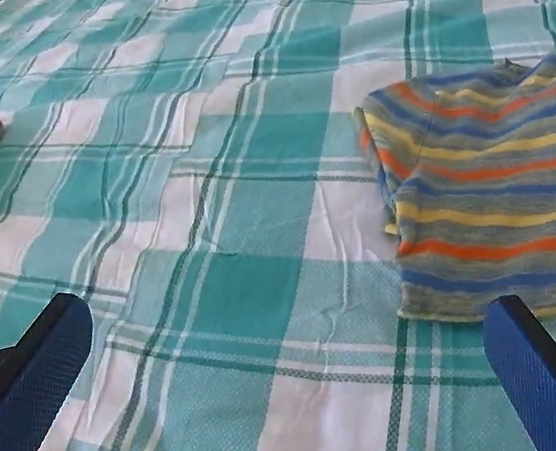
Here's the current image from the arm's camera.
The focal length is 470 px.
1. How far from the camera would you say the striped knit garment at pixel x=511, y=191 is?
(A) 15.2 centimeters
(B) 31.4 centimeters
(B) 31.4 centimeters
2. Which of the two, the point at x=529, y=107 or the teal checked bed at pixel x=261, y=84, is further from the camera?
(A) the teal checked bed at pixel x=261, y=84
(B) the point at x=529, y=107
(A) the teal checked bed at pixel x=261, y=84
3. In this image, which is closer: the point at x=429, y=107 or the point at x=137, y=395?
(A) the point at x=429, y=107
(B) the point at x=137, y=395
(B) the point at x=137, y=395
